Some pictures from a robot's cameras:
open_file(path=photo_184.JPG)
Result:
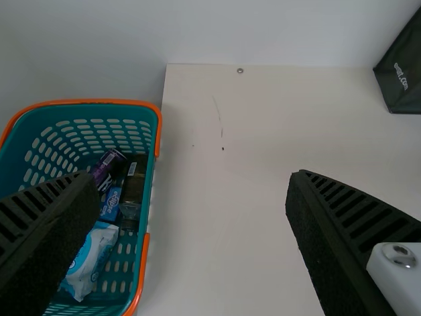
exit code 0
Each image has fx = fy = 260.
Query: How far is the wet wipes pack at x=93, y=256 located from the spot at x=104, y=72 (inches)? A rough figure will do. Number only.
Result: 16
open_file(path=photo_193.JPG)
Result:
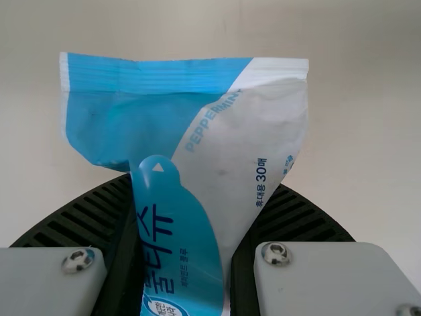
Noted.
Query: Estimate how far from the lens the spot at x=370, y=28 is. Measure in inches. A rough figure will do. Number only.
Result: 10
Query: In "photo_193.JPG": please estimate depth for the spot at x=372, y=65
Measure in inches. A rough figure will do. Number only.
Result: 10
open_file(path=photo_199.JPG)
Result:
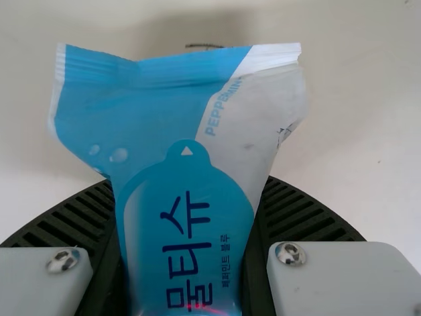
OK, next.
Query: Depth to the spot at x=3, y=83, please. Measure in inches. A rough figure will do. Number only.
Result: 5
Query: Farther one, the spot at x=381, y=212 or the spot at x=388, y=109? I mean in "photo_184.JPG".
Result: spot at x=388, y=109
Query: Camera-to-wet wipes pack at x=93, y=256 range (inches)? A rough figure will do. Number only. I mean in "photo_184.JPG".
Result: 20
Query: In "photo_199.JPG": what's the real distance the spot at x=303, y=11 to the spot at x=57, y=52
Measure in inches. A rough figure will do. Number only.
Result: 4
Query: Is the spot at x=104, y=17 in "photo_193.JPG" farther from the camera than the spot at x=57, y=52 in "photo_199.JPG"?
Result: yes
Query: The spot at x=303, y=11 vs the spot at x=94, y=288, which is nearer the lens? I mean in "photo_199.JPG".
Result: spot at x=94, y=288
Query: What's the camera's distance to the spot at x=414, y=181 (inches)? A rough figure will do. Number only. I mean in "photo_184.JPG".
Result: 19
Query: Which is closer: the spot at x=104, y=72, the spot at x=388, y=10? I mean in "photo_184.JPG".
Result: spot at x=388, y=10
